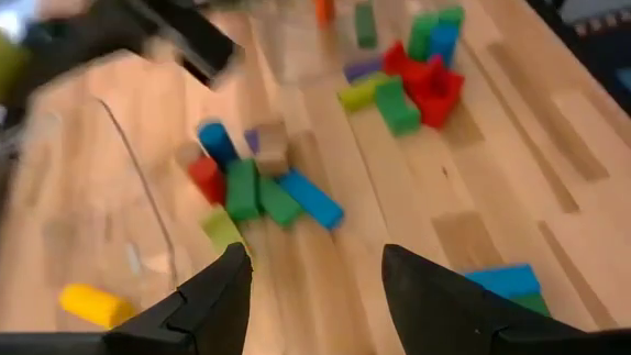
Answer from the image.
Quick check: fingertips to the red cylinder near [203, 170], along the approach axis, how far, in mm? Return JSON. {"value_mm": 246}
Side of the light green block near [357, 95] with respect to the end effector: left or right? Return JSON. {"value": "right"}
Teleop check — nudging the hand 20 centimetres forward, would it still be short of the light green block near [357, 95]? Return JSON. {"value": true}
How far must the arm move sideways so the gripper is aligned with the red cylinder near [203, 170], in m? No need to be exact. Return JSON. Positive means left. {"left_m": 0.09}
